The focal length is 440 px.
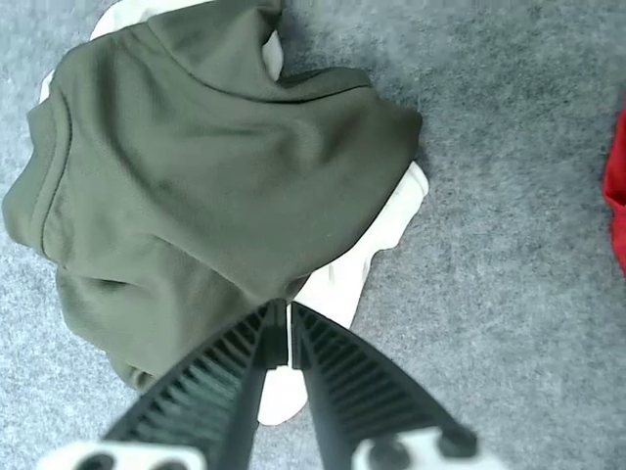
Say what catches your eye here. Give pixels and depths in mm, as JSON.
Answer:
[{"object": "olive-green shirt", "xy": [205, 186], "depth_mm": 195}, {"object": "white shirt", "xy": [386, 235], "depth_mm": 232}]

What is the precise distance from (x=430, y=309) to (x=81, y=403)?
0.25 metres

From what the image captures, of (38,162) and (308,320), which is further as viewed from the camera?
(38,162)

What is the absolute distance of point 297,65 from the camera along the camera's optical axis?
0.802 feet

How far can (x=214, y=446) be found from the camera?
7.6 centimetres

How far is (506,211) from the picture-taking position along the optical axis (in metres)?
0.23

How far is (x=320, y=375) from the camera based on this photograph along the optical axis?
0.324ft

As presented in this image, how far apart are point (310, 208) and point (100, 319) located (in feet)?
0.41

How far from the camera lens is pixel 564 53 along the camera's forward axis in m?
0.22

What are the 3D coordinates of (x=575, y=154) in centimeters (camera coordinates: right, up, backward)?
(13.2, 4.0, -22.1)

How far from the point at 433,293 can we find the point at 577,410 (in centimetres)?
9.8

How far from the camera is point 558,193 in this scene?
0.740 ft

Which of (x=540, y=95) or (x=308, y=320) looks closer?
(x=308, y=320)

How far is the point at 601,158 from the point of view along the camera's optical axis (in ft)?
0.72

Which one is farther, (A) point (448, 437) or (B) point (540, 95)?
(B) point (540, 95)

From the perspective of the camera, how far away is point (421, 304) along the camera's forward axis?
0.25 meters

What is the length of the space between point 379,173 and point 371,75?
0.06 m

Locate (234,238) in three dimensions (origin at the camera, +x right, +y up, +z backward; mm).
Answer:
(-34, -1, -193)
